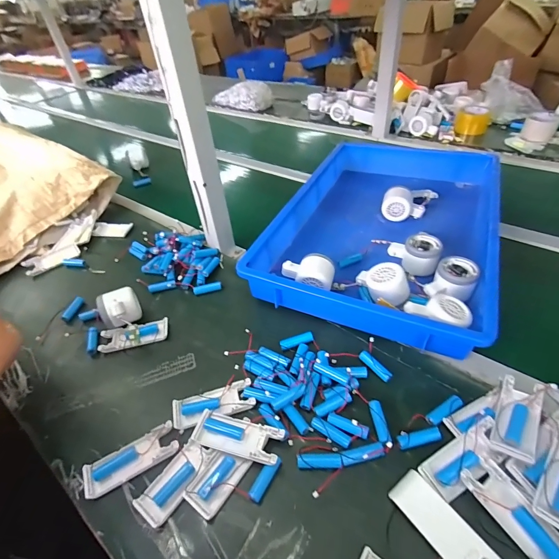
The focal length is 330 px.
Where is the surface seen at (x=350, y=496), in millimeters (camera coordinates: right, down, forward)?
(76, 232, 355)

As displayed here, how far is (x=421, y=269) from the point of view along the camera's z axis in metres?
0.553

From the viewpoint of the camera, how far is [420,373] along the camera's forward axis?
456 millimetres

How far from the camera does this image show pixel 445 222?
2.276 feet

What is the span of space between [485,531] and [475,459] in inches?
2.49

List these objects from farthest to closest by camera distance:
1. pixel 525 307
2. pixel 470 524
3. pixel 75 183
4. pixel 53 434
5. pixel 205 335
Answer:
pixel 525 307 > pixel 75 183 > pixel 205 335 > pixel 53 434 > pixel 470 524

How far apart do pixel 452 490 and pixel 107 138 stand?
253.0cm

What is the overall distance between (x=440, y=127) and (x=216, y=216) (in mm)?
790

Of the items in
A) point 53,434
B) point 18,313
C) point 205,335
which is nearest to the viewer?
point 53,434

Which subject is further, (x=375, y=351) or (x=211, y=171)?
(x=211, y=171)

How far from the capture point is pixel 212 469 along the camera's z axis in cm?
38.3

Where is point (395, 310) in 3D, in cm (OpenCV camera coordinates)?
(15.8, 4.3, 45.6)

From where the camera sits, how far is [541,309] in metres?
0.795

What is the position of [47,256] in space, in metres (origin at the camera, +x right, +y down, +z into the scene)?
(-0.491, -0.048, 0.704)

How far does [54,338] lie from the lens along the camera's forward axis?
556mm

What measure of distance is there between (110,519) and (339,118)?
117.8 cm

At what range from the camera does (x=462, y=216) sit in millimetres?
707

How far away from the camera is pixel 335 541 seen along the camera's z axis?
32.9cm

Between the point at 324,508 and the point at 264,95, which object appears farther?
the point at 264,95

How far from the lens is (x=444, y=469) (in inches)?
14.01

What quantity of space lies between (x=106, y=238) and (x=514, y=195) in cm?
116.1

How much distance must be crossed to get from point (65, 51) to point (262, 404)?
2242mm

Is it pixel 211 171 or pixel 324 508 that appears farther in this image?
pixel 211 171
